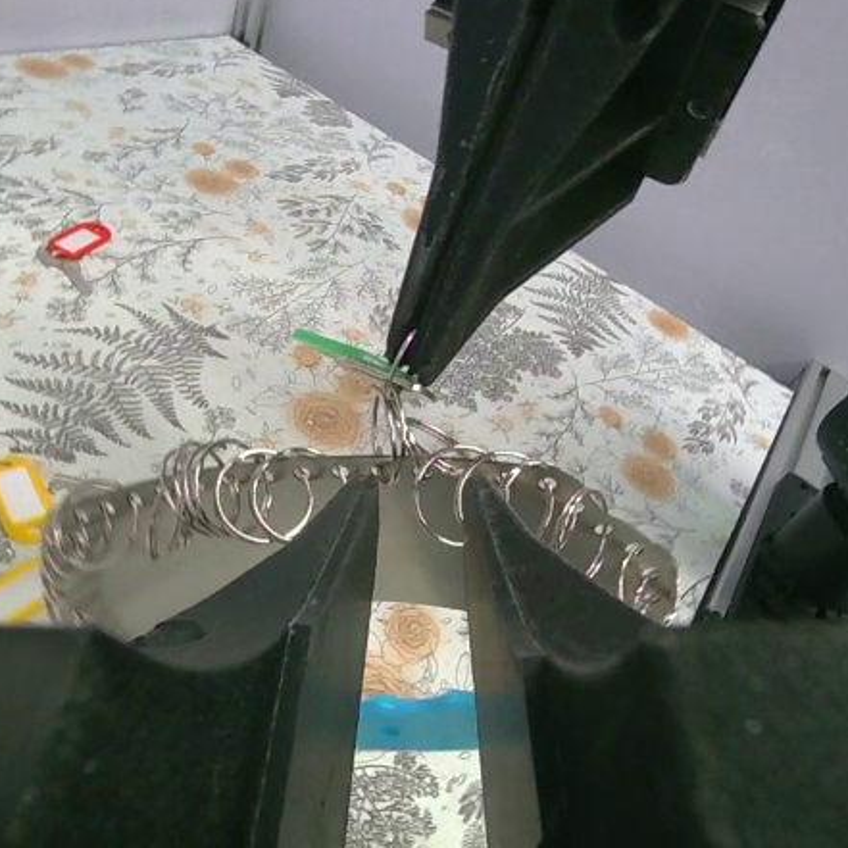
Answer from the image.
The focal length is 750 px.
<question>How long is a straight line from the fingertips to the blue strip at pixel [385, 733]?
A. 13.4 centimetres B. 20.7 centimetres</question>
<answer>B</answer>
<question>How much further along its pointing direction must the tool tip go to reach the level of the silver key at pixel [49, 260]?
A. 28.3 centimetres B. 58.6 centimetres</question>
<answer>A</answer>
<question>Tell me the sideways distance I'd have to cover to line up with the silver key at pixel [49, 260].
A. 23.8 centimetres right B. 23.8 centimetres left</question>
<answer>B</answer>
